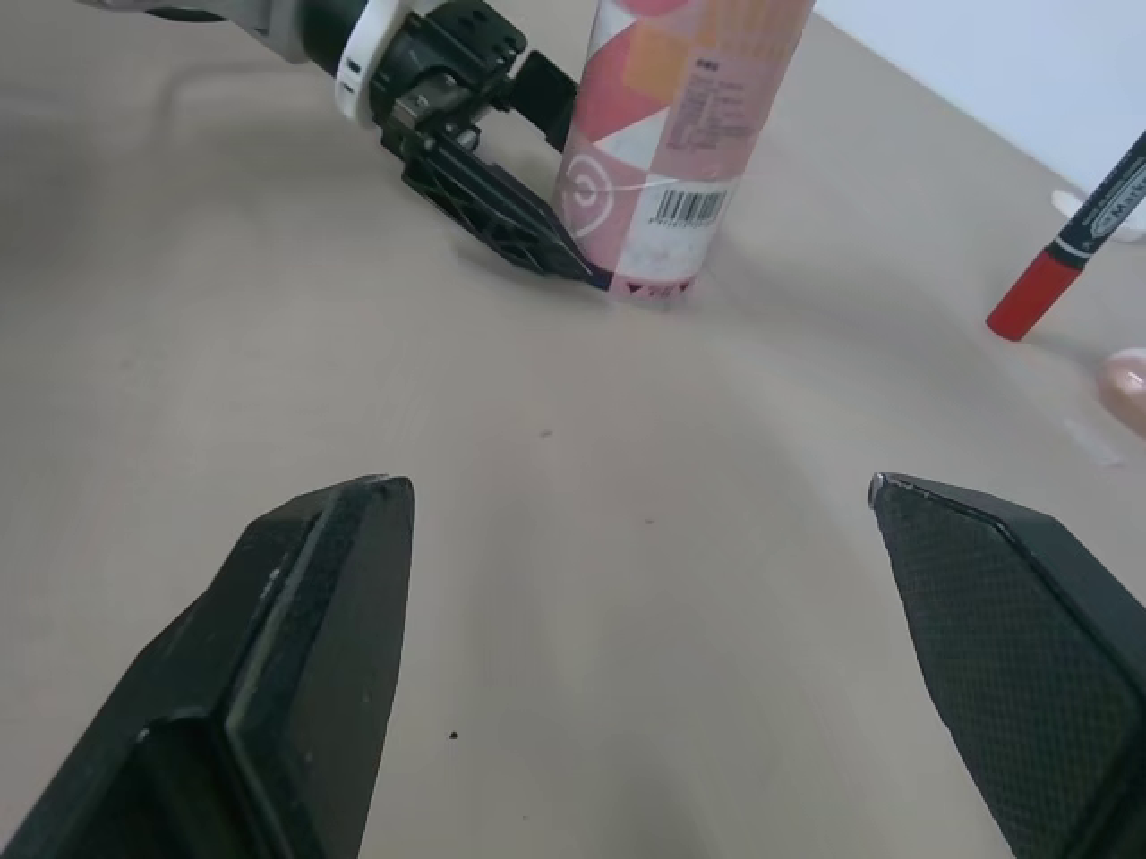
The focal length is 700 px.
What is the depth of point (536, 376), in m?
0.24
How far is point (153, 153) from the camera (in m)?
0.27
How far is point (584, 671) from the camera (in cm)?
16.6
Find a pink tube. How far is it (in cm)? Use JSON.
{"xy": [683, 79], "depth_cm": 22.3}
